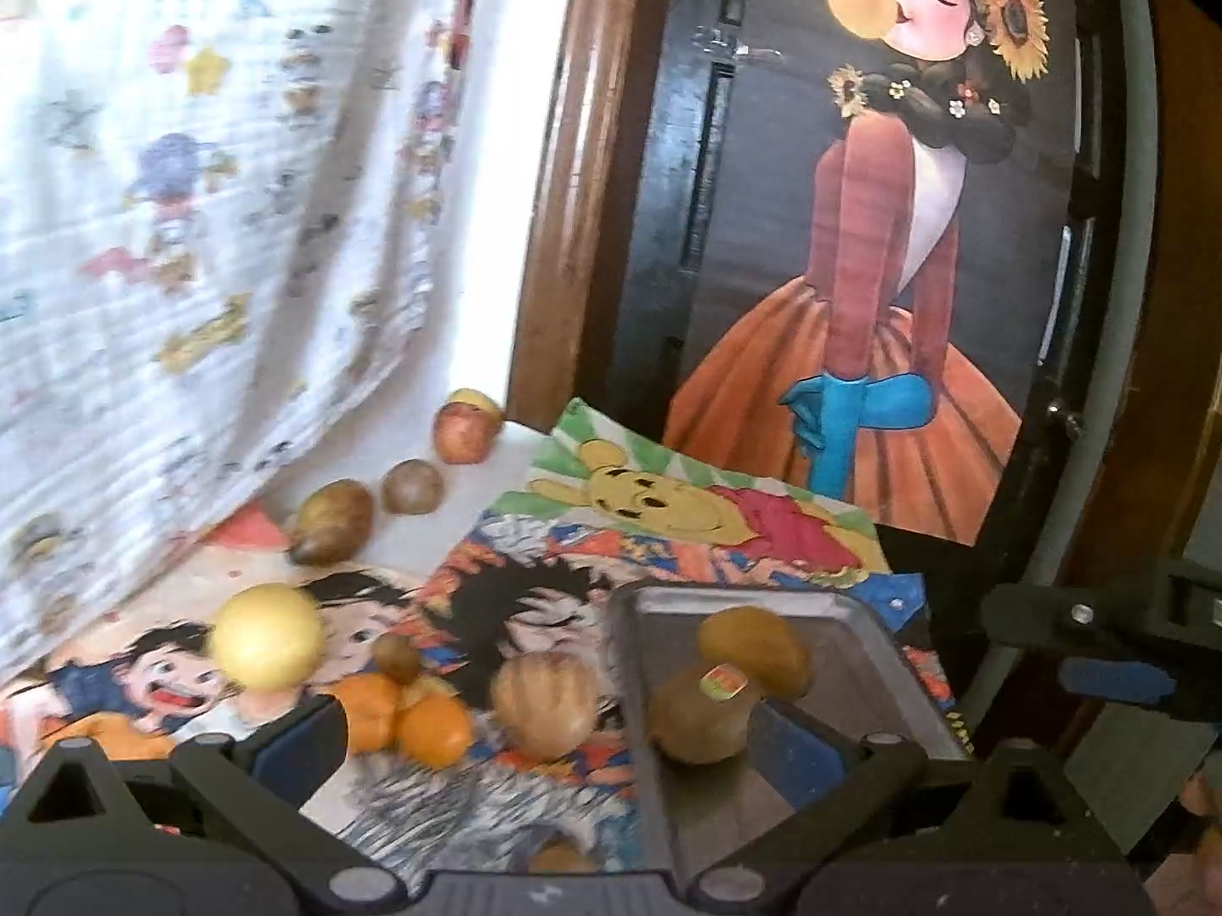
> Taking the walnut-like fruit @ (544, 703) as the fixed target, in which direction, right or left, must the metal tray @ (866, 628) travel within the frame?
Left.
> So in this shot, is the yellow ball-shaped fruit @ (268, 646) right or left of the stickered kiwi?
Left.
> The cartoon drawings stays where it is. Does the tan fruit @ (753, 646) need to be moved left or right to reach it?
Left.
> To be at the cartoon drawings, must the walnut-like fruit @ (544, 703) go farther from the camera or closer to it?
Farther.
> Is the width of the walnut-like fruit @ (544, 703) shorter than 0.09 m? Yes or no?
Yes.
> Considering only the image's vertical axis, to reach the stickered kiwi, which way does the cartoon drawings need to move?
Down.
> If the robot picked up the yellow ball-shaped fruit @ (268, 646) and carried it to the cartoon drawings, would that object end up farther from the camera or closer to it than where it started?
Farther.
